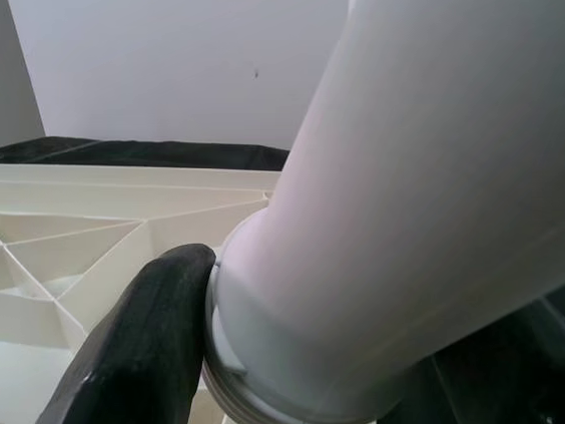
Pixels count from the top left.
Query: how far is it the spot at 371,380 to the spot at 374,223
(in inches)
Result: 1.1 in
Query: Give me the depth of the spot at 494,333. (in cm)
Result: 6.6 cm
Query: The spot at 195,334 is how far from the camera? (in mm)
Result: 70 mm
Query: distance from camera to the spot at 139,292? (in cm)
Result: 6.5 cm
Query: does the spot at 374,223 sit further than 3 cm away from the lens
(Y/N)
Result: Y
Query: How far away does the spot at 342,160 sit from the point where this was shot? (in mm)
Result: 55 mm
